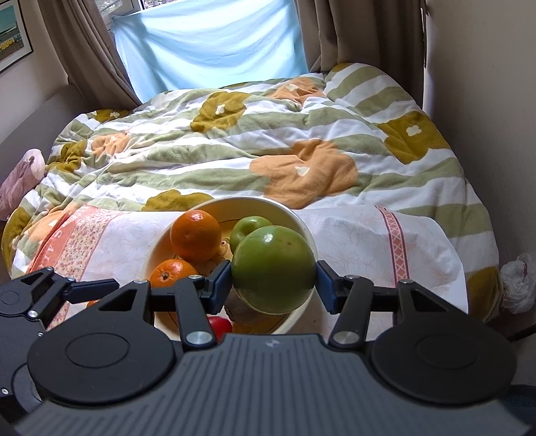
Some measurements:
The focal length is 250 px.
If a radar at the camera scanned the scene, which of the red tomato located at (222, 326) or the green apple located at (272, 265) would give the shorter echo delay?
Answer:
the green apple
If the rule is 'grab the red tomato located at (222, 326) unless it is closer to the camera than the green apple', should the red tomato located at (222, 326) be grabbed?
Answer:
yes
